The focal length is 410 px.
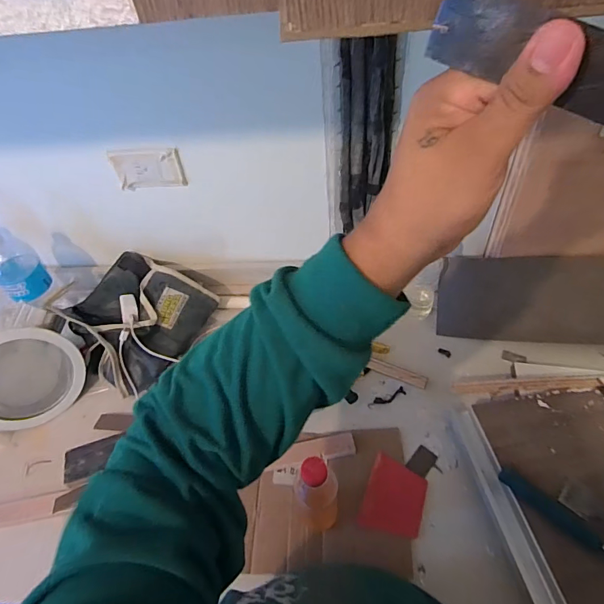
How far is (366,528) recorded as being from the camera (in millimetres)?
581

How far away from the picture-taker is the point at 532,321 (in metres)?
0.736

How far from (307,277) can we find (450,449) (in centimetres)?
51.7

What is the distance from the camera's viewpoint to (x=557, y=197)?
66.3 cm

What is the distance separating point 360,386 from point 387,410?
61mm

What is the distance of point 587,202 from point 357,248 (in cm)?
58.8

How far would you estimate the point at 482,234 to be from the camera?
79.9 cm

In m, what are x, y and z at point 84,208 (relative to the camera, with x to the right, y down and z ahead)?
(-0.457, -0.198, 0.858)

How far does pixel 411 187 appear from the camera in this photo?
8.39 inches

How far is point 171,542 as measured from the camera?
25.2 cm

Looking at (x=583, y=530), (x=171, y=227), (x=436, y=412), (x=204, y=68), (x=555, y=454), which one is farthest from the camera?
(x=171, y=227)

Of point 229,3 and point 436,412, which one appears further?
point 436,412

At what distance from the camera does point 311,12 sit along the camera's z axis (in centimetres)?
18.9

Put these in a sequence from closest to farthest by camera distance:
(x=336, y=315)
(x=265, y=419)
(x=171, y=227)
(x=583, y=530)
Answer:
(x=336, y=315), (x=265, y=419), (x=583, y=530), (x=171, y=227)

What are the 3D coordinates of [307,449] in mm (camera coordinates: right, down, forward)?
(10, 236, 652)

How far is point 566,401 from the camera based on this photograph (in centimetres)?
63.9

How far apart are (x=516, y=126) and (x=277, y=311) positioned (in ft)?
0.518

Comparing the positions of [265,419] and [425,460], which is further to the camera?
[425,460]

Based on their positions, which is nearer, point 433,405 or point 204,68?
point 433,405

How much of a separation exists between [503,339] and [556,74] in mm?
663

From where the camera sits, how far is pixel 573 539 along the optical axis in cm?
51.1

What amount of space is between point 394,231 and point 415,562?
51.9cm

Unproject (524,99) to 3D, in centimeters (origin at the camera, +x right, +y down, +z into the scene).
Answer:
(9.8, -9.0, 18.0)
